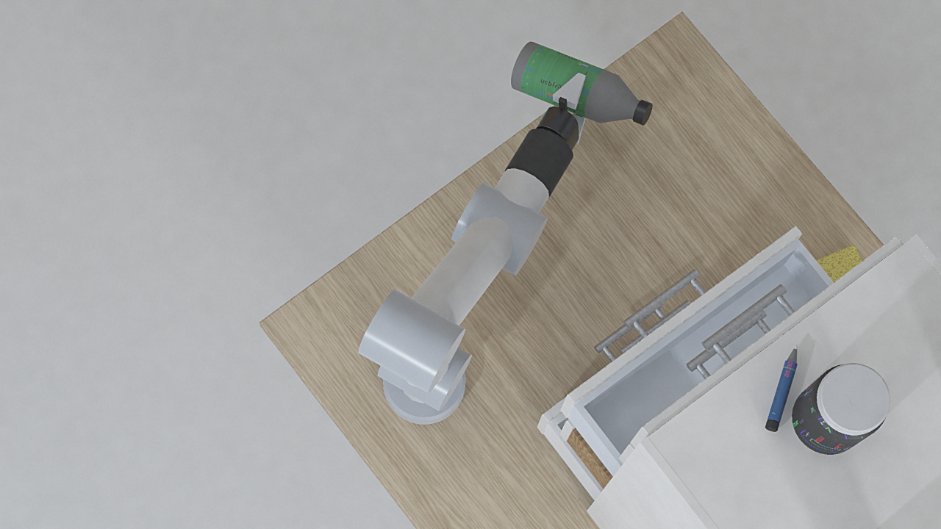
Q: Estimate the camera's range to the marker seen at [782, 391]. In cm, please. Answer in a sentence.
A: The z-distance from the camera to the marker seen at [782, 391] is 176 centimeters.
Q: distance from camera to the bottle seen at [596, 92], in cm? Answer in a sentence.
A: From the lens, the bottle seen at [596, 92] is about 221 centimeters away.
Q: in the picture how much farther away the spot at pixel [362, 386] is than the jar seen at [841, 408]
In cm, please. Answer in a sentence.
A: Relative to the jar seen at [841, 408], the spot at pixel [362, 386] is further back by 67 centimeters.
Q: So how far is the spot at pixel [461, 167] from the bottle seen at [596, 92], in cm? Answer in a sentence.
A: The straight-line distance between the spot at pixel [461, 167] and the bottle seen at [596, 92] is 102 centimeters.
